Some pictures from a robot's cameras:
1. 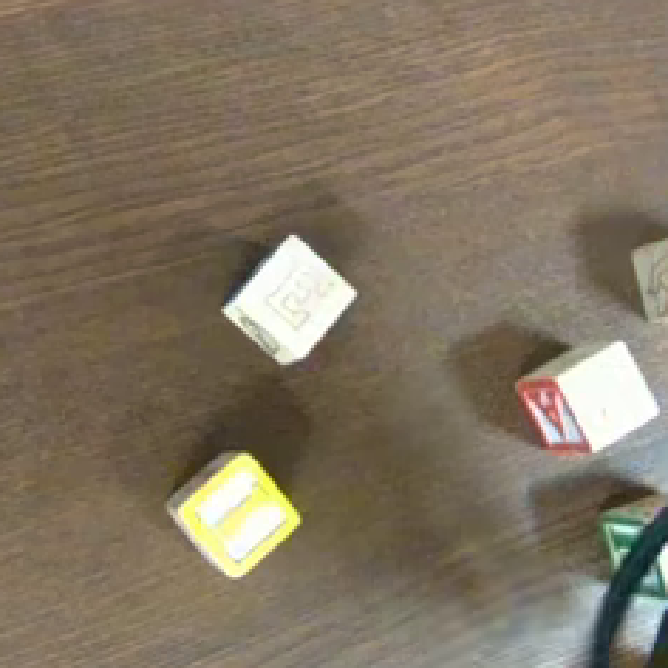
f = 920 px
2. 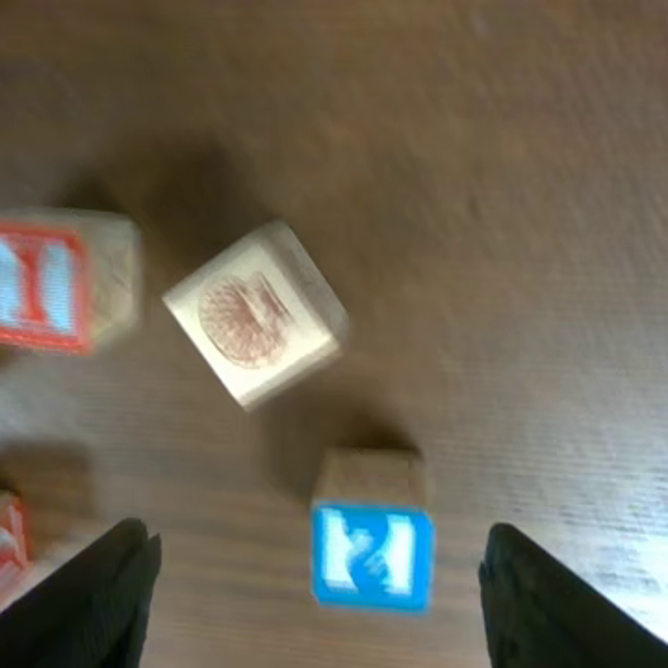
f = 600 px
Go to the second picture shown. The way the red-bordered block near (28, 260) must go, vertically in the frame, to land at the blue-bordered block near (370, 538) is down.
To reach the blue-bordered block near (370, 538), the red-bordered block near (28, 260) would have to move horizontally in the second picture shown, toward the right.
